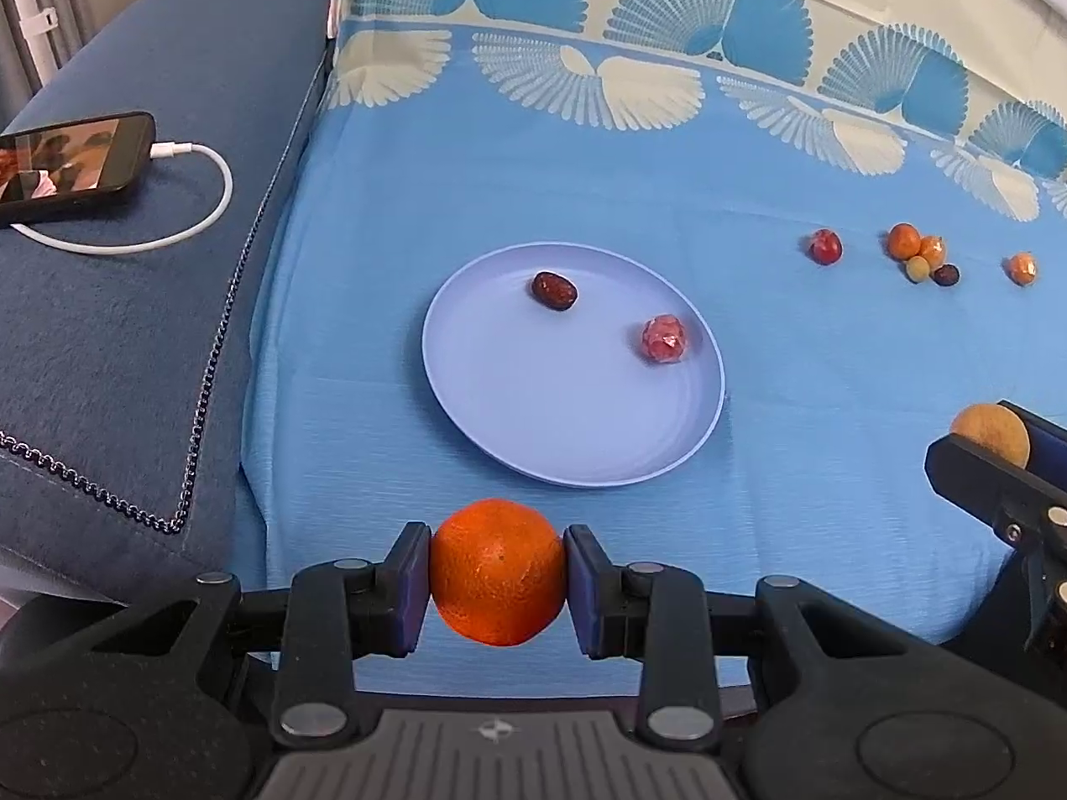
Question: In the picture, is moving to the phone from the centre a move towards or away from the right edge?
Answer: Away from

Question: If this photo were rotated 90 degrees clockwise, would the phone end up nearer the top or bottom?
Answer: Top

